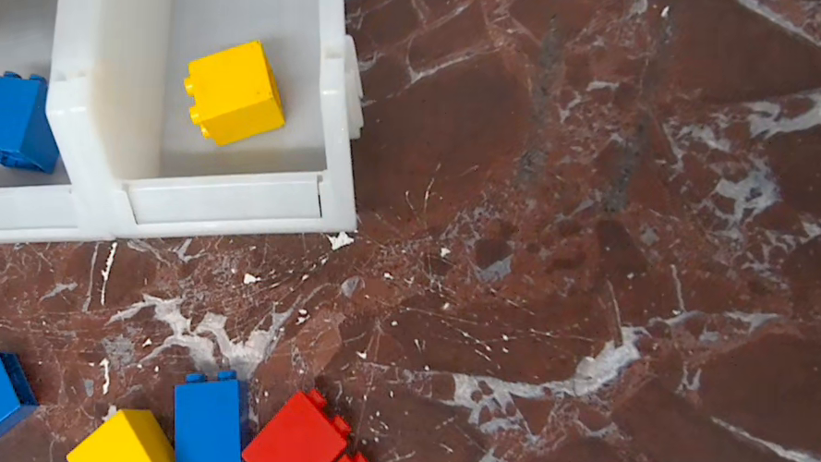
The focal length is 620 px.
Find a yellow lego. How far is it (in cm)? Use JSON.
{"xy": [236, 99], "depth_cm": 30.8}
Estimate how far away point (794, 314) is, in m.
0.273
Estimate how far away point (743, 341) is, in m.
0.273
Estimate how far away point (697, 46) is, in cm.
30.9
